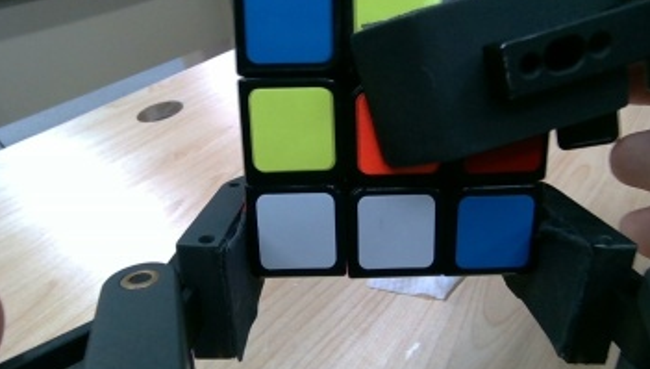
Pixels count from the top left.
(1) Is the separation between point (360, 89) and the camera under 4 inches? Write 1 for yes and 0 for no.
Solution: 1
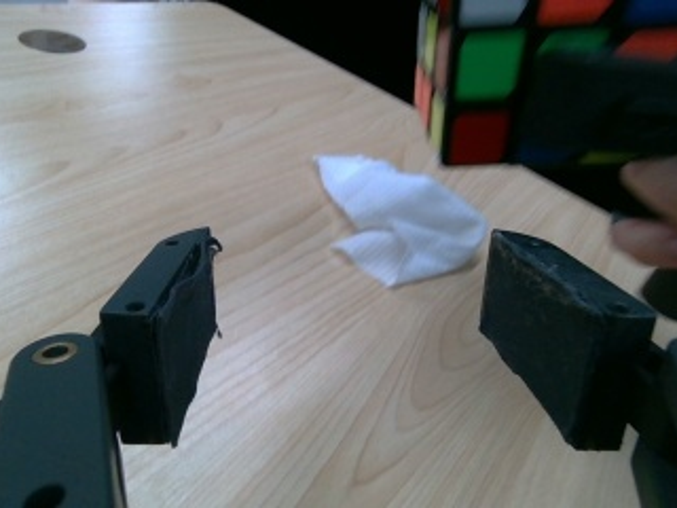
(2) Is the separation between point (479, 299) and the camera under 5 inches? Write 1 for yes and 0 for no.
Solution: 0
